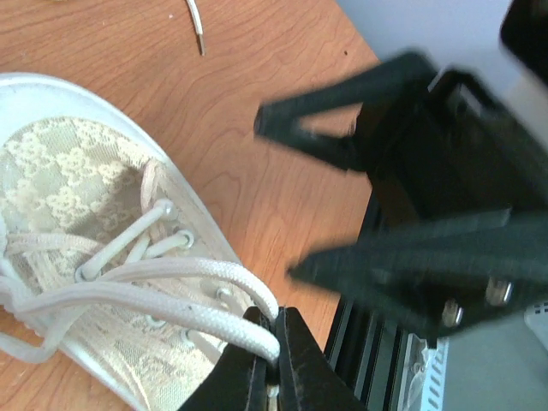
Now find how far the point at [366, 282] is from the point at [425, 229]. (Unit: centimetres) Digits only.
2.9
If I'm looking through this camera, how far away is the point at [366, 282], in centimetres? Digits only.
11.6
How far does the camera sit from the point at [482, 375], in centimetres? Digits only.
40.0
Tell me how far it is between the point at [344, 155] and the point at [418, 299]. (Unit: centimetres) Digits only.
7.5
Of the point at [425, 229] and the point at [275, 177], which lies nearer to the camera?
point at [425, 229]
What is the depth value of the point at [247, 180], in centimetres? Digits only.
26.1
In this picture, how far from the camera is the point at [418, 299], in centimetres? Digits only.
13.0
